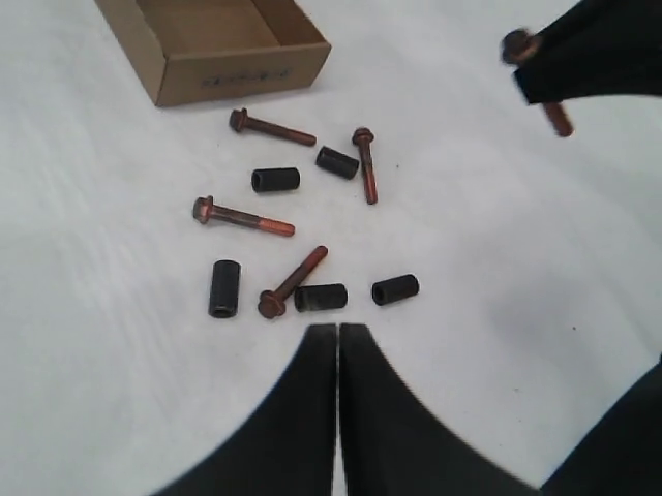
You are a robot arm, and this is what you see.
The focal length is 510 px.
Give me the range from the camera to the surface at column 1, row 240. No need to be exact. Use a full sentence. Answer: The z-distance from the camera to the surface at column 1, row 240 is 29 cm.
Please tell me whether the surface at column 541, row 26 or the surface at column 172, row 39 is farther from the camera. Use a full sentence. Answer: Comparing the surface at column 541, row 26 with the surface at column 172, row 39, the object at greater depth is the surface at column 541, row 26.
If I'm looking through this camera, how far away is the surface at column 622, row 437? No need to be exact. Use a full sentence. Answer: The surface at column 622, row 437 has a depth from the camera of 40 cm.
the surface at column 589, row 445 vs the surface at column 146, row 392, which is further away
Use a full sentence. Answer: Of the pair the surface at column 589, row 445 and the surface at column 146, row 392, the one farther out is the surface at column 589, row 445.
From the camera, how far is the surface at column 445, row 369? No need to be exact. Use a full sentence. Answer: Seen from the camera, the surface at column 445, row 369 lies at a depth of 38 cm.
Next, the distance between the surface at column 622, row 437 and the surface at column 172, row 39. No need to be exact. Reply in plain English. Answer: Straight-line distance, the surface at column 622, row 437 to the surface at column 172, row 39: 48 cm.
